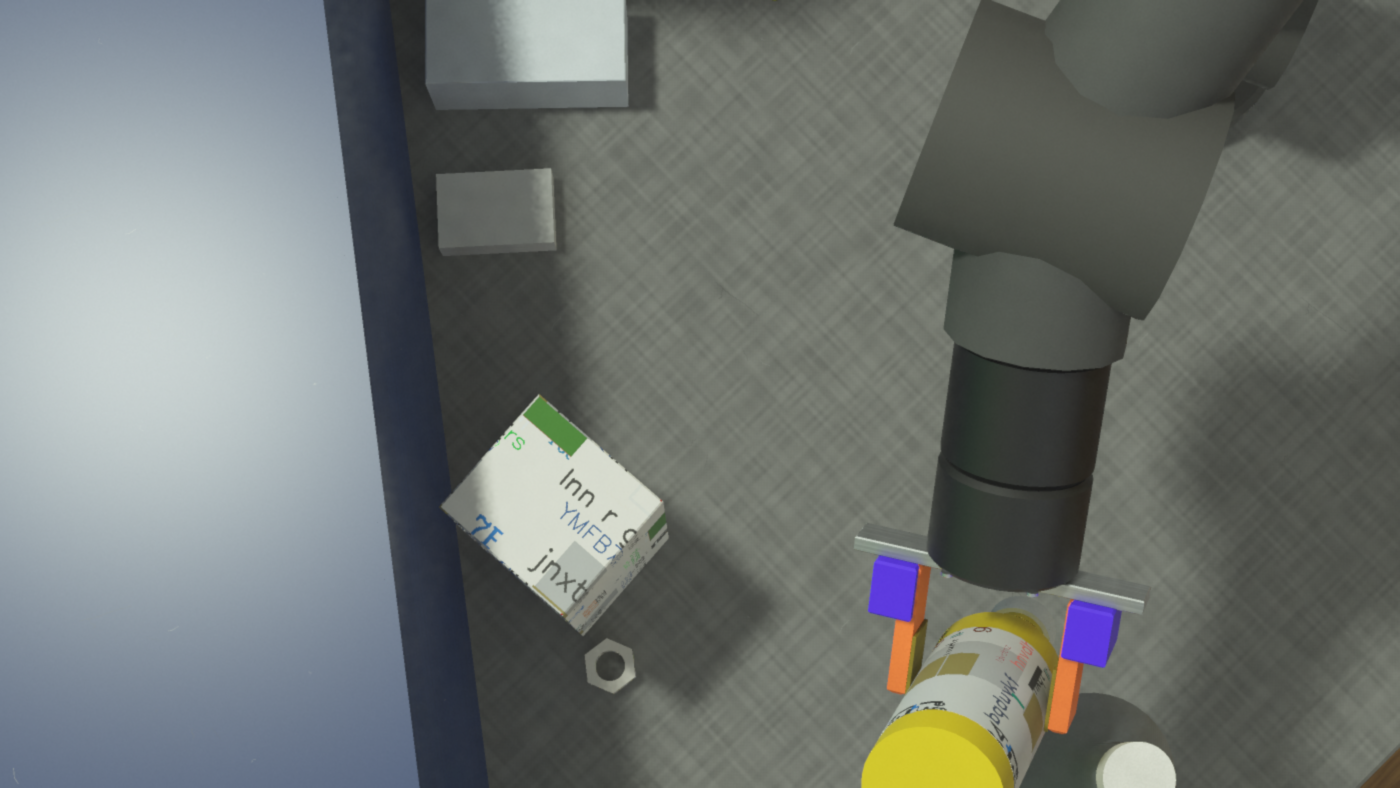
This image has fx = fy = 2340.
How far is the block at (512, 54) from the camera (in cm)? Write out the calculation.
Physical size: about 10.9 cm
Edges: (425, 54), (627, 54)
Size in pixels = 627 - 425 = 202 px
Depth = focal length * physical size / size in pixels = 2340 * 10.9 / 202 = 126.3 cm
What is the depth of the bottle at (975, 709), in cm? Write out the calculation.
Physical size: about 5.4 cm
Edges: (917, 675), (1037, 746)
Size in pixels = sqrt((1037 - 917)^2 + (746 - 675)^2) = 139 px
Depth = focal length * physical size / size in pixels = 2340 * 5.4 / 139 = 90.9 cm
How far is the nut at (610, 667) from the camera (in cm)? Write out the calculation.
Physical size: about 2.9 cm
Edges: (607, 639), (613, 693)
Size in pixels = sqrt((613 - 607)^2 + (693 - 639)^2) = 54 px
Depth = focal length * physical size / size in pixels = 2340 * 2.9 / 54 = 125.7 cm
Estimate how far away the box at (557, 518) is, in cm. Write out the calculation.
Physical size: about 7.1 cm
Edges: (511, 571), (611, 457)
Size in pixels = sqrt((611 - 511)^2 + (571 - 457)^2) = 152 px
Depth = focal length * physical size / size in pixels = 2340 * 7.1 / 152 = 109.3 cm
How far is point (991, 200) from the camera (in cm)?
83.1
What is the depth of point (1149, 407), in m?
1.29
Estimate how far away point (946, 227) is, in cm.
84.9
